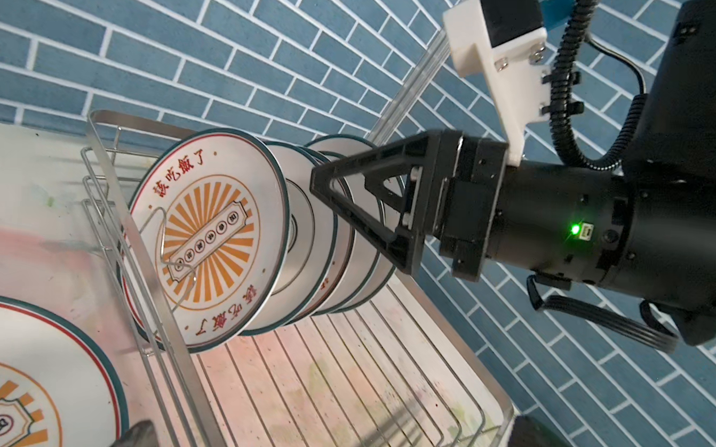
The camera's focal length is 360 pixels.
Work out how far the surface at (516, 214) is from the camera's viewpoint. In centimetres, please.
Answer:
16.5
Work out how far the surface at (226, 356) is from the camera's viewpoint. In centimetres, please.
Answer:
34.4
Work out how far the surface at (236, 67) is from the camera's viewpoint. In centimetres, please.
Answer:
53.4
Work out how far the surface at (149, 108) is from the camera's viewpoint. In centimetres, please.
Answer:
49.2
Work out how far the surface at (243, 226) is from the camera's viewpoint. In centimetres, please.
Answer:
29.8
Work out how far the surface at (371, 409) is from the camera's viewpoint. In centimetres, please.
Answer:
41.6
I'd like the distance from the camera to the surface at (560, 329). In centimetres, please.
Answer:
67.3
